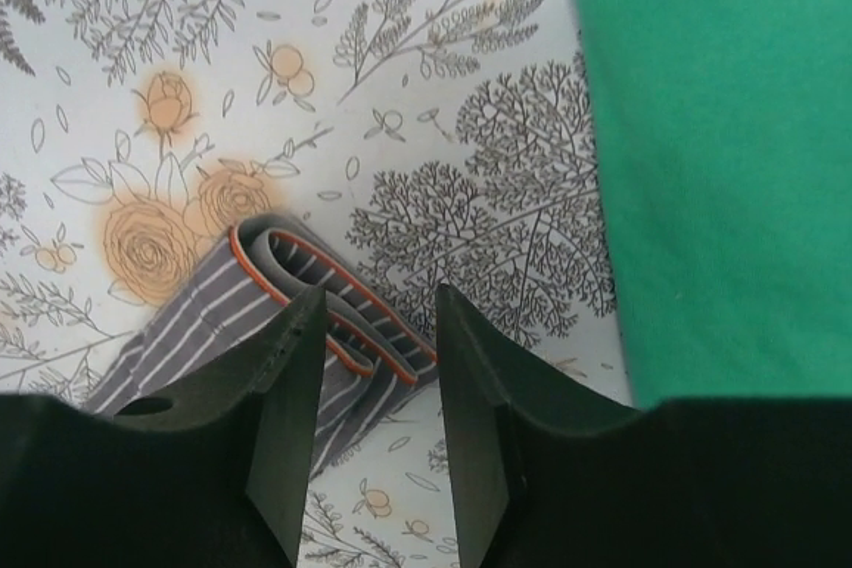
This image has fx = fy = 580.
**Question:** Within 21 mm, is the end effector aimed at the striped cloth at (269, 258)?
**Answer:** no

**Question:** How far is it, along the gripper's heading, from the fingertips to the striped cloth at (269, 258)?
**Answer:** 2.1 cm

